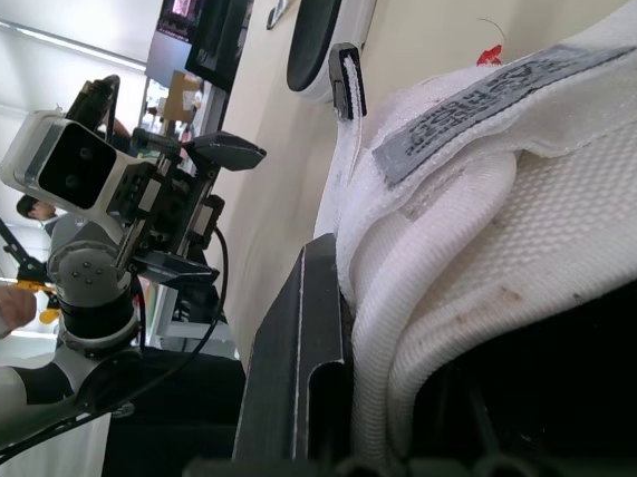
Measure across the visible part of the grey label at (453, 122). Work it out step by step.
Physical size ≈ 3.6 cm
Edges: (378, 165), (583, 50)
Size in pixels = sqrt((583 - 378)^2 + (165 - 50)^2) = 235 px
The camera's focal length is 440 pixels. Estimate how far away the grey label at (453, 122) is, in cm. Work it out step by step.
Distance = focal length * physical size / size in pixels = 440 * 3.6 / 235 = 6.7 cm
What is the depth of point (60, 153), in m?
0.228
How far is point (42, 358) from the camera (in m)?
0.360
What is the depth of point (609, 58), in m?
0.062
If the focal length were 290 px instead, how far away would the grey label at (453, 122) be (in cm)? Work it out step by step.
Distance = focal length * physical size / size in pixels = 290 * 3.6 / 235 = 4.4 cm
